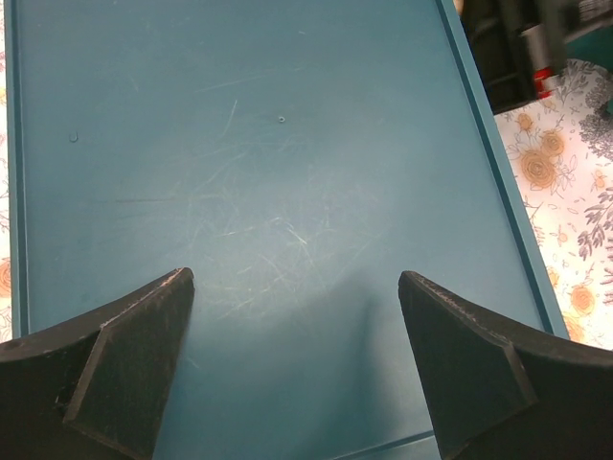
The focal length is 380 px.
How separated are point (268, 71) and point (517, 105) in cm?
19.7

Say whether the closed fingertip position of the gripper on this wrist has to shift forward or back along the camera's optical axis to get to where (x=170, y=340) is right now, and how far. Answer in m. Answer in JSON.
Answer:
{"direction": "back", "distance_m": 0.024}

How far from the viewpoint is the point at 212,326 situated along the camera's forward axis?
14.8cm

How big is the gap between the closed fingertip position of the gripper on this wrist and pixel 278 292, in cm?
1.1

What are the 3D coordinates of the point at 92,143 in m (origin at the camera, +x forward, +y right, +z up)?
(0.157, -0.087, 0.038)

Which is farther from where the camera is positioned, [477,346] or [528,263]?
[528,263]

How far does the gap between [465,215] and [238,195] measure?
108 mm

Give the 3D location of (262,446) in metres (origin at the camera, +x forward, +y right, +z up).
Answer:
(0.140, -0.014, -0.080)

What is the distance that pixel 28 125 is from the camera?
0.15 m

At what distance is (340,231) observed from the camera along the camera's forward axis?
0.548ft

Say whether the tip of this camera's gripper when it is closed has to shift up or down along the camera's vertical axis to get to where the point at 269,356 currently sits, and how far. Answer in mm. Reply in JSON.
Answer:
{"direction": "down", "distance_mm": 31}

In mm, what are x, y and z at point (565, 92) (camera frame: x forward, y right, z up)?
(433, 312, 165)

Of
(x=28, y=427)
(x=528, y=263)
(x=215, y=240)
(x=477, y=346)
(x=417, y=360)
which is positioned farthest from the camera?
(x=528, y=263)

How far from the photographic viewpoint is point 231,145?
16.8 cm

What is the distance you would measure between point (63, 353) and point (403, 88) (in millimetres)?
183

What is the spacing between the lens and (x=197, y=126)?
16.7 centimetres

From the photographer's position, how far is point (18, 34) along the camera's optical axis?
16.4 cm

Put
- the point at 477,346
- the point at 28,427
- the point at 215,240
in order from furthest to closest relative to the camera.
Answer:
the point at 215,240 → the point at 477,346 → the point at 28,427

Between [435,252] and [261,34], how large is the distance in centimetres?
13.5

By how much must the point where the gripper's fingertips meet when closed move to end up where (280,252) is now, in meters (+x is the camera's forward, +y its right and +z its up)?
(0.010, -0.007, 0.010)

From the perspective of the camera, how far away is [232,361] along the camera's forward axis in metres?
0.15

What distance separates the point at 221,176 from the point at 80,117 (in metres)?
0.07

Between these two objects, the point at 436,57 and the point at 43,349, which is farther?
the point at 436,57

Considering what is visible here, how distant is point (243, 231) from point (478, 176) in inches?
4.71

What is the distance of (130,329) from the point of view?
0.315 ft

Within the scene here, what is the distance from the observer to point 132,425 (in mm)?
98

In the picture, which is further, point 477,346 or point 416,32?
point 416,32
